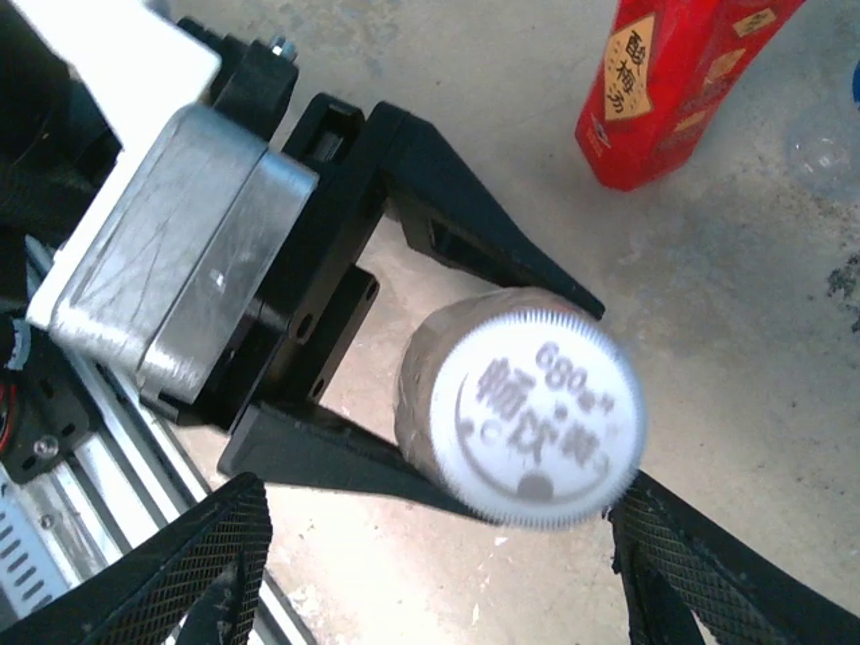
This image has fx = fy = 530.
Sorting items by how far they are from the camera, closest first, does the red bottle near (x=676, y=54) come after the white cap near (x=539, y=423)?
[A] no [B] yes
B
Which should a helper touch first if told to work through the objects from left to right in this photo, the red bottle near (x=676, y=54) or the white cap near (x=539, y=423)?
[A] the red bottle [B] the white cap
B
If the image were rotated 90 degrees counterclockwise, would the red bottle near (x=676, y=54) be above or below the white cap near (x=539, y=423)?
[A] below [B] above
B
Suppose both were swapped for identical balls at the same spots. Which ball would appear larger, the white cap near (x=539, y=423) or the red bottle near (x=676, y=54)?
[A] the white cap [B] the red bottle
A
